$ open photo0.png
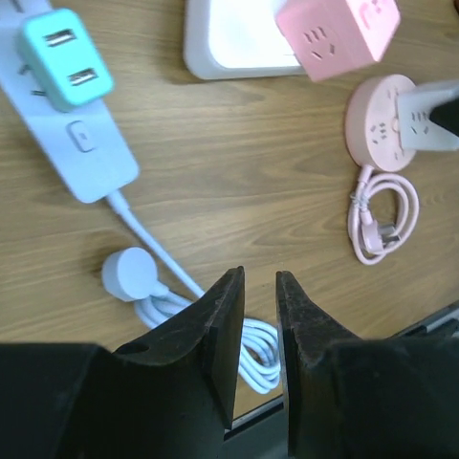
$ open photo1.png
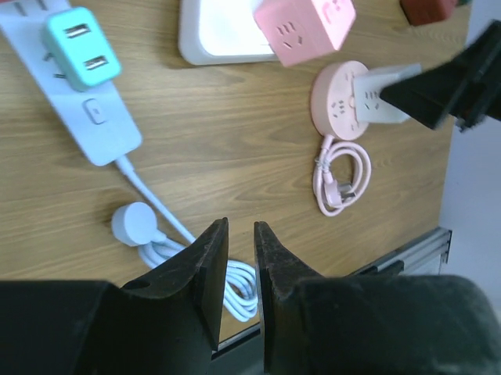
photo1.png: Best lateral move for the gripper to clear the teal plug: right.
